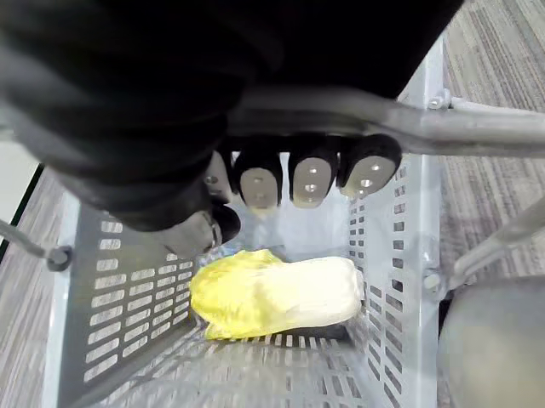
Query: Depth to the spot at (x=331, y=153), please.
Result: About 0.085 m.
Query: Depth to the spot at (x=385, y=337), please.
Result: About 0.196 m.
Query: Depth to the spot at (x=399, y=324), please.
Result: About 0.169 m.
Query: Depth to the spot at (x=317, y=156), please.
Result: About 0.082 m.
Query: Depth to the spot at (x=424, y=139), please.
Result: About 0.076 m.
Query: Depth to the spot at (x=507, y=236), please.
Result: About 0.112 m.
Query: Is the camera more than 0.06 m away from the spot at (x=491, y=325)? Yes or no?
Result: Yes.
Query: Measure the spot at (x=424, y=139) to the spot at (x=385, y=337), straight line.
Result: About 0.173 m.
